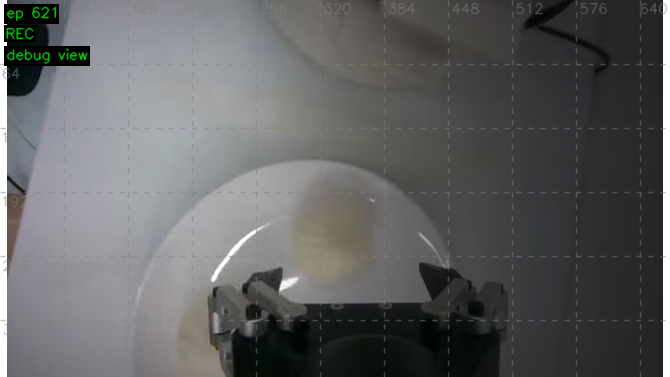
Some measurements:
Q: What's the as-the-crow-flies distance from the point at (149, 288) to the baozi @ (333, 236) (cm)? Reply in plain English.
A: Roughly 17cm.
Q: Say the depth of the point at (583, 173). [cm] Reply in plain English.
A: About 44cm.
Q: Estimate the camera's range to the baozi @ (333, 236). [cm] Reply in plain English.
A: Maybe 34cm.
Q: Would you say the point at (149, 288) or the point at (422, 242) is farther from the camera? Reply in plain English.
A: I think the point at (422, 242).
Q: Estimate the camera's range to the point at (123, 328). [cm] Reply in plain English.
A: Depth: 29cm.
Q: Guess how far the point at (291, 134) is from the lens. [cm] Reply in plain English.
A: Around 34cm.
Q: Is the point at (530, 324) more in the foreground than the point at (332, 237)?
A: No.
